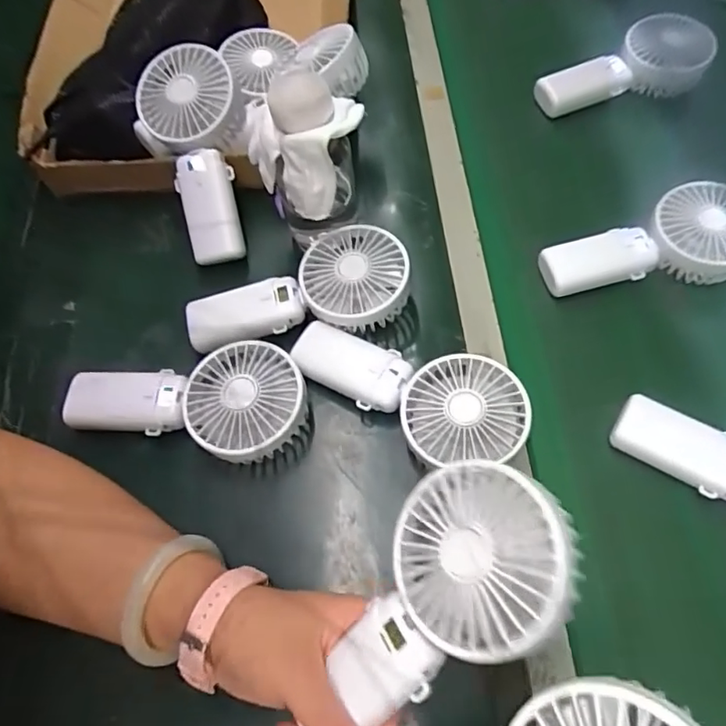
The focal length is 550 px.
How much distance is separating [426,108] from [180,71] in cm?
25.5

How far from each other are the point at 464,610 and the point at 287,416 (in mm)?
185

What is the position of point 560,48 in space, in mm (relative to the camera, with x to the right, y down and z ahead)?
(275, -437, 762)

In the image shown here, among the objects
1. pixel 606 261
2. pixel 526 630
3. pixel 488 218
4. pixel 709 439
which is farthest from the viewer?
pixel 488 218

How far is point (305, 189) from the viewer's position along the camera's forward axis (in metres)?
0.406

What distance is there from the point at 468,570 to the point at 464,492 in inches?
1.42

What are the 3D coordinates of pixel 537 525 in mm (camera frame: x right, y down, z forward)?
(78, 73, 245)

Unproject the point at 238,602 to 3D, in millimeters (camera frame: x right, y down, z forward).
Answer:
(-72, 138, 316)

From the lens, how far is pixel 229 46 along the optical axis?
541mm

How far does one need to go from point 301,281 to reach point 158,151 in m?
0.191

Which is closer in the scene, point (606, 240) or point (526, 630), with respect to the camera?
point (526, 630)

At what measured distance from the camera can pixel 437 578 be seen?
0.265 metres

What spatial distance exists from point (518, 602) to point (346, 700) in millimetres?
110

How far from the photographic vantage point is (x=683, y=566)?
411mm

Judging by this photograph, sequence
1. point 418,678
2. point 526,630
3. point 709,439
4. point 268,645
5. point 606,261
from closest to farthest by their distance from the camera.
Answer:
point 526,630, point 418,678, point 268,645, point 709,439, point 606,261

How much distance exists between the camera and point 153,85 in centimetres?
47.5

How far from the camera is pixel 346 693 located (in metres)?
0.281

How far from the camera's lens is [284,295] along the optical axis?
446 mm

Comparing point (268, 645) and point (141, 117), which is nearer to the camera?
point (268, 645)

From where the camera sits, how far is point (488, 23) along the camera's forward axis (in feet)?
2.522

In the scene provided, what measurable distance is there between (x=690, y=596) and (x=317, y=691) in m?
0.293

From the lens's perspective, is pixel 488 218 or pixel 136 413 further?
pixel 488 218

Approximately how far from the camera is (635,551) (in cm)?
42.6
